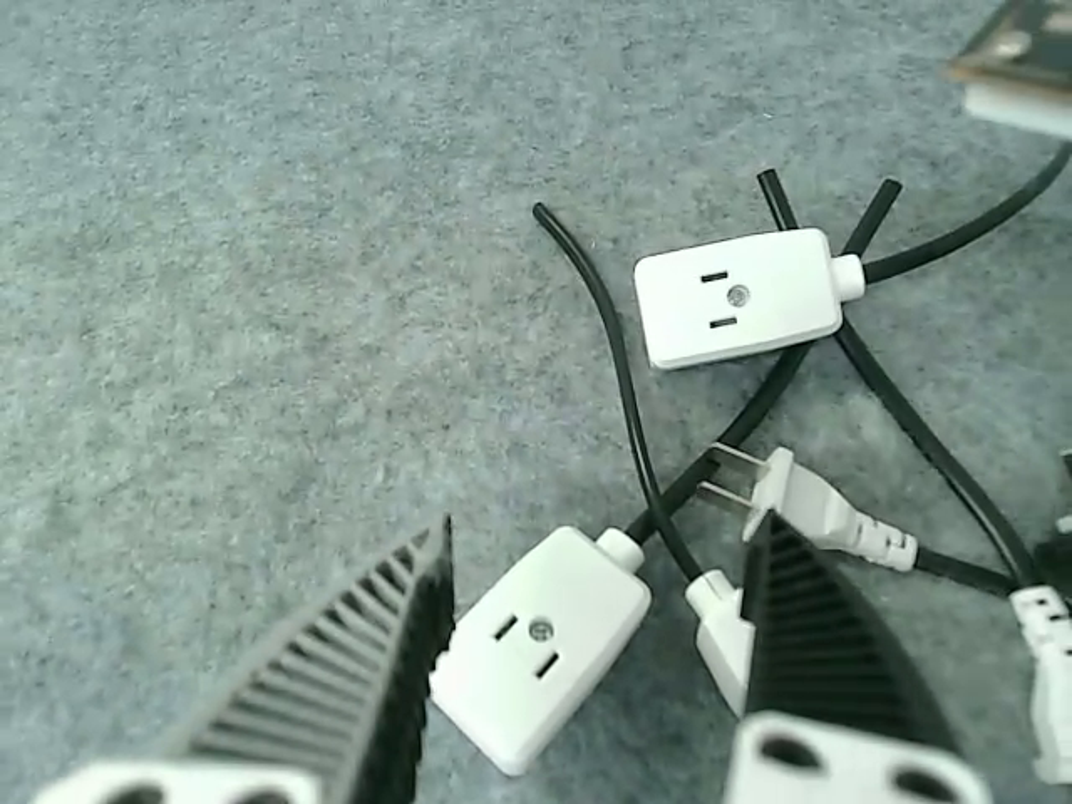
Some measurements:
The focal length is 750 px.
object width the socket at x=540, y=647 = 3 cm
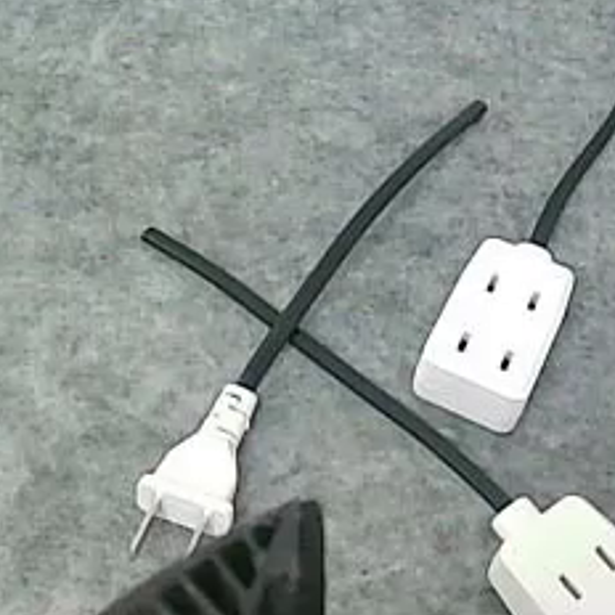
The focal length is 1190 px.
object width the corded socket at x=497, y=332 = 3 cm
